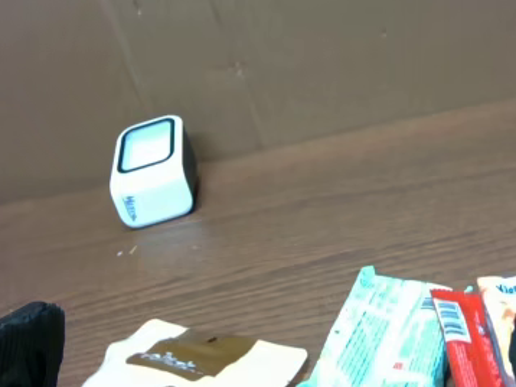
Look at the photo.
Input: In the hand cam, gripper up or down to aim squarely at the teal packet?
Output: Down.
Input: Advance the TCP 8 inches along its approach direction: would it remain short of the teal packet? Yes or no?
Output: No.
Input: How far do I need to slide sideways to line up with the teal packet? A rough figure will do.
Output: Right by 2 inches.
